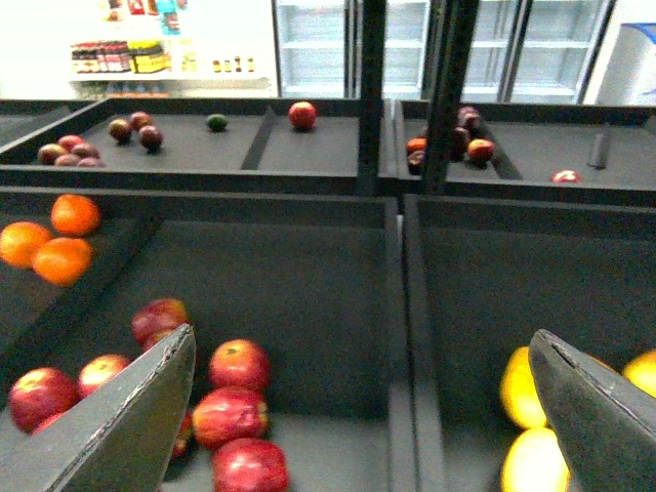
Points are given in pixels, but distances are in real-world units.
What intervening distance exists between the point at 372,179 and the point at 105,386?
0.845m

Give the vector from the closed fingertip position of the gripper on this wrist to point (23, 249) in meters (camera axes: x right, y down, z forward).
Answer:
(-0.601, -0.025, 0.685)

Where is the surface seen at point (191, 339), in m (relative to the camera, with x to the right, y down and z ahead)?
(-0.033, 0.021, 0.098)

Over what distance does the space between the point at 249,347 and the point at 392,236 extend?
354 millimetres

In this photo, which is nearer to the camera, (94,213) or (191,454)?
(191,454)

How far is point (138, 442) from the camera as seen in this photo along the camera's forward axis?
0.076 metres

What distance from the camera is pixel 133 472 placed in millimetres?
75

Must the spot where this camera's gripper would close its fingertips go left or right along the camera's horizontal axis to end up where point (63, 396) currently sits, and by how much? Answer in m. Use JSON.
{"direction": "left", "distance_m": 0.349}

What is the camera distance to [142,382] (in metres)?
0.077

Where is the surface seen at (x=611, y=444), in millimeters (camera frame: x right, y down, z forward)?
(53, 36, 75)

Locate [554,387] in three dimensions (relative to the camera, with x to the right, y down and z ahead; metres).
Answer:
(0.050, 0.031, 0.090)

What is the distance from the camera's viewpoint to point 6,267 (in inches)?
31.77

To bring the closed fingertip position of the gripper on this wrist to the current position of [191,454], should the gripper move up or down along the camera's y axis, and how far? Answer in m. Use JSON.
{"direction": "down", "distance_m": 0.223}

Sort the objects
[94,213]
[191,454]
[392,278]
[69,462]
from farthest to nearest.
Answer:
[94,213], [392,278], [191,454], [69,462]

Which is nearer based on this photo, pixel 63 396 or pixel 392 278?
pixel 63 396

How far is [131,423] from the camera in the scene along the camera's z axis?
7.3 centimetres

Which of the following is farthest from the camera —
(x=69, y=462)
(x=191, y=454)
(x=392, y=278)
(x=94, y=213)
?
(x=94, y=213)

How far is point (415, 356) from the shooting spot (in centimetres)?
52.2

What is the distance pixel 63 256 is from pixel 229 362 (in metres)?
0.430

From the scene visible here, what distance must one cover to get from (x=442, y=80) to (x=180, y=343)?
0.807 meters

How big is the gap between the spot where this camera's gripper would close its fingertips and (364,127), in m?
0.802

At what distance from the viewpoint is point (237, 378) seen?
1.744ft

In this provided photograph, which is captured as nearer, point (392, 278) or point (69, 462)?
point (69, 462)

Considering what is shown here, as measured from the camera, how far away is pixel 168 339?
0.297 feet

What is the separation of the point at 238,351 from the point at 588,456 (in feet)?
1.688

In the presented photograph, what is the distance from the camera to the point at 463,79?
2.535 ft
